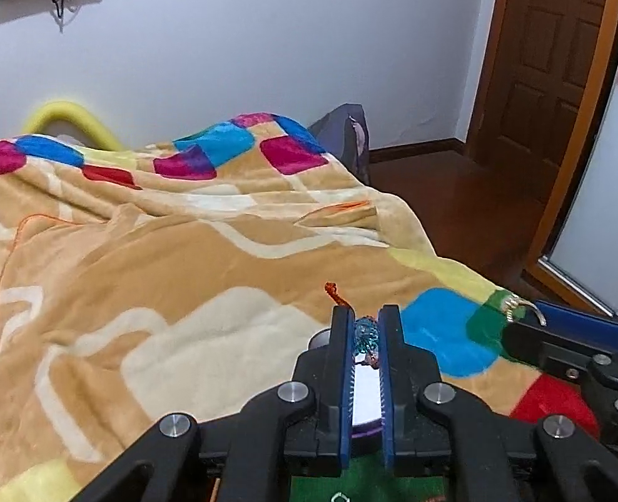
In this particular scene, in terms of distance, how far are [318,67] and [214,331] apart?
4.679 feet

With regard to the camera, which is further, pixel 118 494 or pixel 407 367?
pixel 407 367

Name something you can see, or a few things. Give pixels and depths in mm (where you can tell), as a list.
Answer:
- teal beaded bracelet [365,335]
- ring [524,309]
- wooden door [562,5]: 1229 mm

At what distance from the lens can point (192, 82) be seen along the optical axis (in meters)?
1.278

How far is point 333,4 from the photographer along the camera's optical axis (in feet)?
4.340

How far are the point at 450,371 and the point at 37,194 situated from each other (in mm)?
604

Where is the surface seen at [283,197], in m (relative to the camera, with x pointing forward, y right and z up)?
(0.656, -0.045, 0.090)

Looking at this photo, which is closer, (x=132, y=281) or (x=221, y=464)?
(x=221, y=464)

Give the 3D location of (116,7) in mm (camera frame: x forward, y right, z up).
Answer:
(980, -686, 778)

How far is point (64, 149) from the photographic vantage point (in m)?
0.617

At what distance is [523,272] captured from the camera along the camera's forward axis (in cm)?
124.1

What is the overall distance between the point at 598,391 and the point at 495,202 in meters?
1.814

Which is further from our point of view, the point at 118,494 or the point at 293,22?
the point at 293,22

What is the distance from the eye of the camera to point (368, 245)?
465mm

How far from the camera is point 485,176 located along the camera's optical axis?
6.293 feet

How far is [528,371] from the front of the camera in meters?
0.274

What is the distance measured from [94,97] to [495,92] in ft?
6.303

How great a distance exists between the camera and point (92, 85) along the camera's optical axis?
3.618 feet
